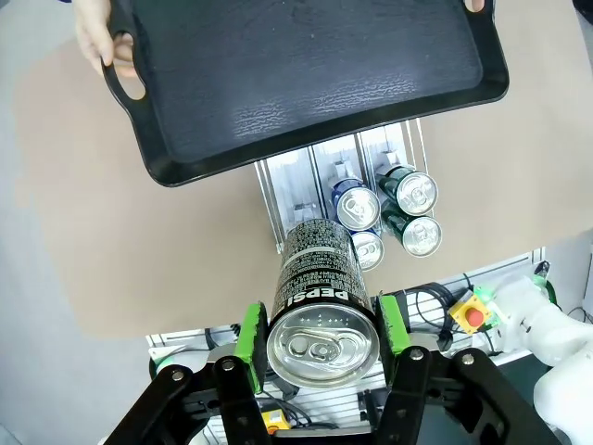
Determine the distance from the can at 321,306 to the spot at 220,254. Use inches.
Roughly 17.3 inches.
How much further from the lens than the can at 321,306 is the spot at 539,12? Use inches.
Roughly 10.8 inches.
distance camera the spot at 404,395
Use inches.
Roughly 3.5 inches.
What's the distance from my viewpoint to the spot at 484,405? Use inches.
Roughly 3.3 inches.
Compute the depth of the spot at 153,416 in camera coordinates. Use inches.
Roughly 3.6 inches.
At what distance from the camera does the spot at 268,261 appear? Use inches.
Roughly 21.9 inches.
